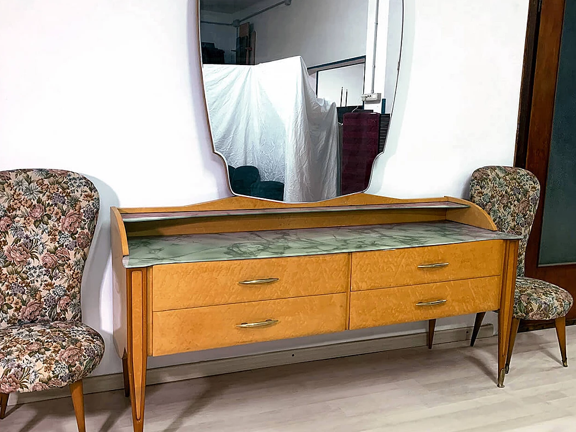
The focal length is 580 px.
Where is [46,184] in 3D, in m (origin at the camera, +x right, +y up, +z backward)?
(-0.84, 0.11, -2.03)

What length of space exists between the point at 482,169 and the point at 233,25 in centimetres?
139

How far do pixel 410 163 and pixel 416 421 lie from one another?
45.6 inches

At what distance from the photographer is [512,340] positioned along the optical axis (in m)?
2.68

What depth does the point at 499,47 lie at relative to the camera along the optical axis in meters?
2.84

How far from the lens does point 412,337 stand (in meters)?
2.90

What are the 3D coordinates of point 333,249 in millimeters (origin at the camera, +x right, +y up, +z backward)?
(165, -120, -2113)

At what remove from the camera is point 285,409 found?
2261 millimetres

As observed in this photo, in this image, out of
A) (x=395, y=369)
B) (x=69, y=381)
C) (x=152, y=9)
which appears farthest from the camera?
(x=395, y=369)

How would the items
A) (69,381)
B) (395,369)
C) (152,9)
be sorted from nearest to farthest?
(69,381) → (152,9) → (395,369)

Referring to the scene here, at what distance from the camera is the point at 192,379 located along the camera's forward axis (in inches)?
97.9

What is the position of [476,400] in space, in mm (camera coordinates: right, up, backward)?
(772, -755, -2386)

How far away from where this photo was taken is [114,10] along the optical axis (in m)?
2.14

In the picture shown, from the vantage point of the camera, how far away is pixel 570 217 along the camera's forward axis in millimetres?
3205

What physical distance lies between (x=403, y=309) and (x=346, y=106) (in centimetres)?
88

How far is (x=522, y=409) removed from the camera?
232 centimetres

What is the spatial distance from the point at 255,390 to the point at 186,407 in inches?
11.9

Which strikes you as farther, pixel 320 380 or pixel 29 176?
pixel 320 380

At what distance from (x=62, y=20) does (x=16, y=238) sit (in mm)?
786

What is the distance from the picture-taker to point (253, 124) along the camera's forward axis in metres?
2.28

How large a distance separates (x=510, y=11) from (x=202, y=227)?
183cm

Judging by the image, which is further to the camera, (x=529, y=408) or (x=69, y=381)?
(x=529, y=408)
